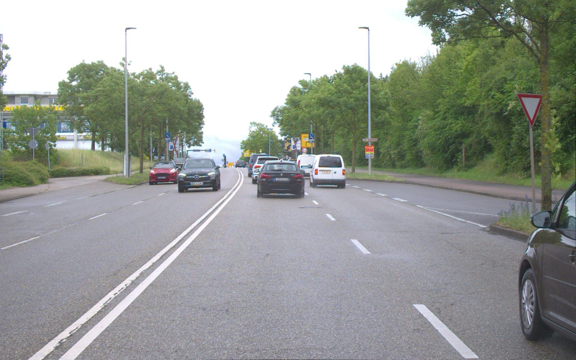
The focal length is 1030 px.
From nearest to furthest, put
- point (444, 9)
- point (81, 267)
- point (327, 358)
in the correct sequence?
point (327, 358) → point (81, 267) → point (444, 9)

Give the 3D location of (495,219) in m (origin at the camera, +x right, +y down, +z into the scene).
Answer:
(5.35, 1.10, 26.28)

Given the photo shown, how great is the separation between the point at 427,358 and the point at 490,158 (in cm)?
5677

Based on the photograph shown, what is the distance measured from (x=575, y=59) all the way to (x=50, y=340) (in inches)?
1653

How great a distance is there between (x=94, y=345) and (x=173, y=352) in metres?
0.71

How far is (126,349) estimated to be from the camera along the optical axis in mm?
8482

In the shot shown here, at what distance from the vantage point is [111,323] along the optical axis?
9.86 m

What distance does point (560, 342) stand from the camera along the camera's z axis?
26.2 ft

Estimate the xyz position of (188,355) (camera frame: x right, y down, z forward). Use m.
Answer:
(-0.78, 1.42, 8.17)

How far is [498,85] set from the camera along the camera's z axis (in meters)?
50.6

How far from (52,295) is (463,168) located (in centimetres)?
5672

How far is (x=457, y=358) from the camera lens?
8.12 metres

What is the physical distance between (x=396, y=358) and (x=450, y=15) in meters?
15.0

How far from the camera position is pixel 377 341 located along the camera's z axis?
8.87m

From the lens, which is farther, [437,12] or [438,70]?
[438,70]

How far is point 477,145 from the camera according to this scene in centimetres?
6418

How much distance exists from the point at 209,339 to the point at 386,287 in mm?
4001

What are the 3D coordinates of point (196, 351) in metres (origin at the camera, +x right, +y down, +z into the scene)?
(-0.73, 1.42, 8.37)

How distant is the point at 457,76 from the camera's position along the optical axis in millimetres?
68149

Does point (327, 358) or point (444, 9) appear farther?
point (444, 9)

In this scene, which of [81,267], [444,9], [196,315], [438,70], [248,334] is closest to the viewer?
[248,334]

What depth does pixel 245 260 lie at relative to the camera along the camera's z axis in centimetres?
1583
